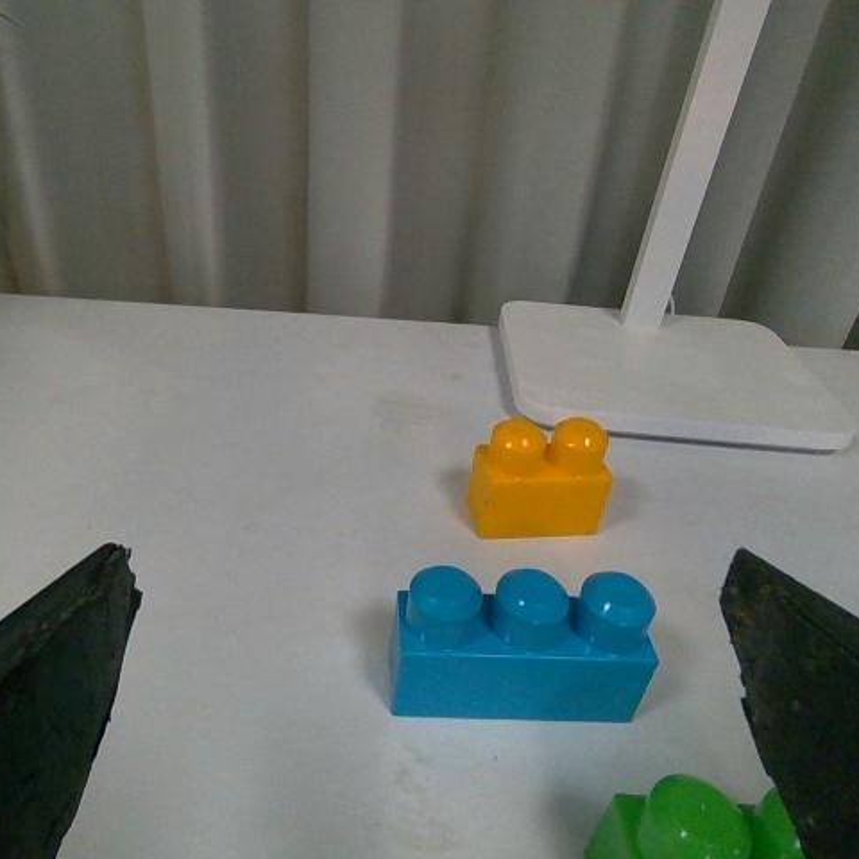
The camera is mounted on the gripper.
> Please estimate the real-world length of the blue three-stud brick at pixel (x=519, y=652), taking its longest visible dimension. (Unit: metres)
Approximately 0.097 metres
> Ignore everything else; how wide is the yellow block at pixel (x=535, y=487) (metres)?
Approximately 0.069 metres
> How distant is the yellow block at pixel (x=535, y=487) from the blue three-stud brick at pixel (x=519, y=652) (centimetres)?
Approximately 11.2 centimetres
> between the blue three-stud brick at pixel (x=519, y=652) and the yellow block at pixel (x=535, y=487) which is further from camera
The yellow block
